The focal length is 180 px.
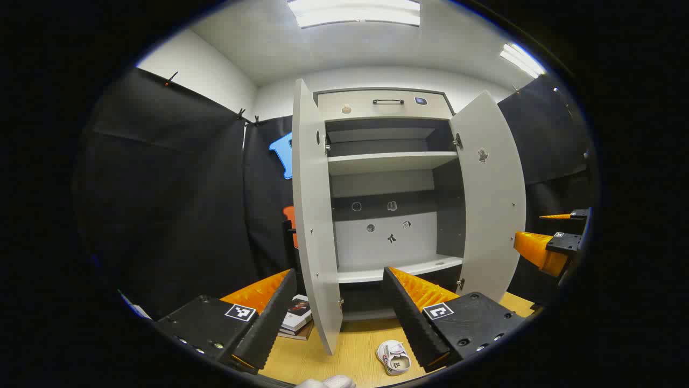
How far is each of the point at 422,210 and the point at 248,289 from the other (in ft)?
2.549

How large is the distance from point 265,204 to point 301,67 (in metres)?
1.740

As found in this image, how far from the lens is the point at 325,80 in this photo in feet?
4.620

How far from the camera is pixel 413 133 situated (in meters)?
0.700

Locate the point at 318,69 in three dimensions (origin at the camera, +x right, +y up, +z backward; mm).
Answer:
(-279, 1606, -1432)

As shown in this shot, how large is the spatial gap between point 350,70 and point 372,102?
1457mm

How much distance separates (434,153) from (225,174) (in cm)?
102.0

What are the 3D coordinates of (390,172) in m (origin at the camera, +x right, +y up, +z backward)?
(0.212, 0.118, -0.743)

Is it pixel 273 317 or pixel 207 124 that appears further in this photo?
pixel 207 124

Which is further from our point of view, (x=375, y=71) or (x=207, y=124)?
(x=375, y=71)

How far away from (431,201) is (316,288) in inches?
26.85

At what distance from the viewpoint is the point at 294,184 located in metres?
0.261

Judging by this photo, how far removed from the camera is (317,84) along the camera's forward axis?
1406 mm

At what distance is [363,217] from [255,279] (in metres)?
0.795

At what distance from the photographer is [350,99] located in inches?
21.72

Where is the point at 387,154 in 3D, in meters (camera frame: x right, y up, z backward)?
(0.141, 0.147, -0.516)

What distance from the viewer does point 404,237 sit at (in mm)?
717

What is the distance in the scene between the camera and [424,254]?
0.709 meters

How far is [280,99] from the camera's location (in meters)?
1.421

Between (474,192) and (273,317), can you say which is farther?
(474,192)

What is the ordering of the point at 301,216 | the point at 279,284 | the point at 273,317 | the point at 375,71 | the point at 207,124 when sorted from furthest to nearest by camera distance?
the point at 375,71 → the point at 207,124 → the point at 301,216 → the point at 279,284 → the point at 273,317

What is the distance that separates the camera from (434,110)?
542 millimetres

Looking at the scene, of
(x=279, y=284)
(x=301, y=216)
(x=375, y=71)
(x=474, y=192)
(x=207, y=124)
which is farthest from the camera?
(x=375, y=71)
